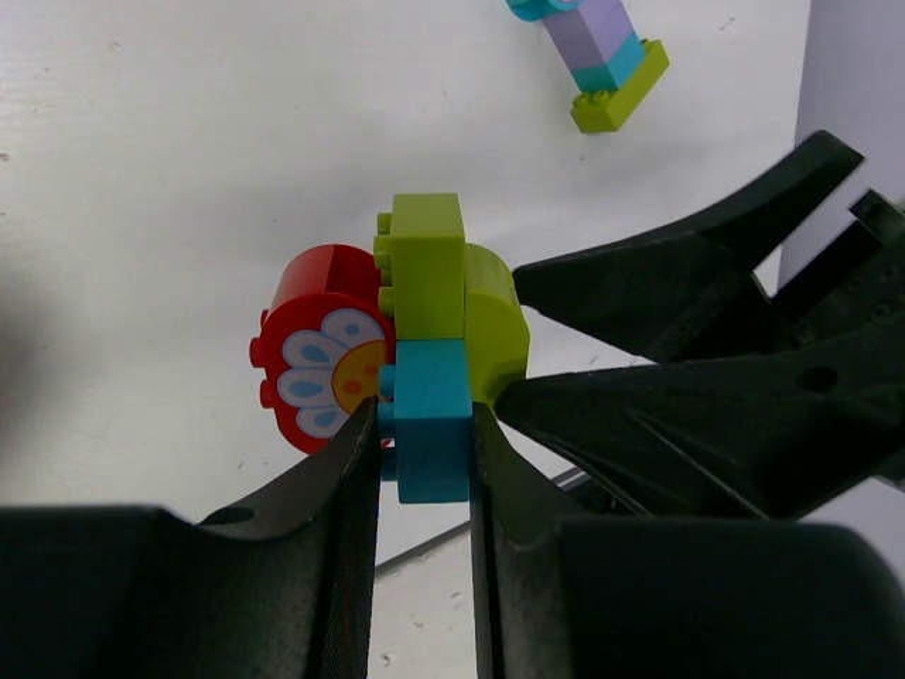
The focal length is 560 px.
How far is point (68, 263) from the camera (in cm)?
24.0
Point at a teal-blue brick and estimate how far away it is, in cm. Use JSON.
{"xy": [429, 413], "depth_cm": 13.0}
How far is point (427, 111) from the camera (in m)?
0.31
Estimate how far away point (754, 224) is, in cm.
18.5
